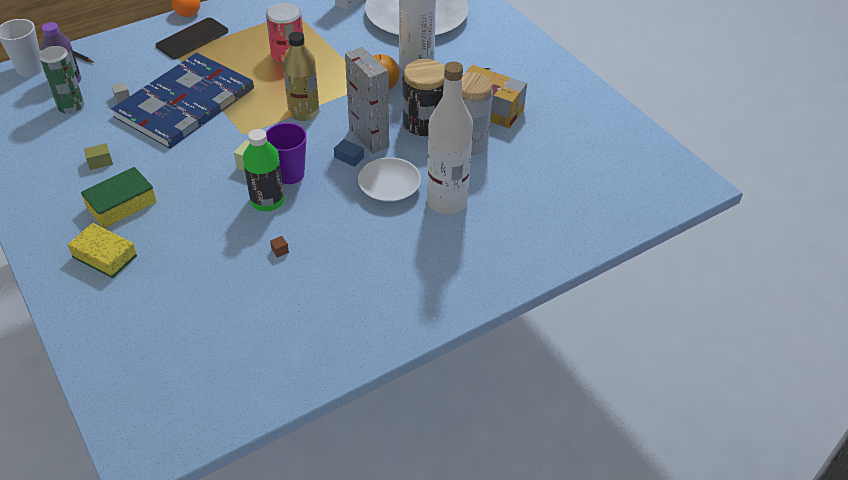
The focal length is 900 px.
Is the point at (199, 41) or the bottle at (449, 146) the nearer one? the bottle at (449, 146)
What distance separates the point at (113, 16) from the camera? 214 cm
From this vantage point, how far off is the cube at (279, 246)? 156 cm
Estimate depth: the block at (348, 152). 172 cm
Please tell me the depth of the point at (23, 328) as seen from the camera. 231 cm
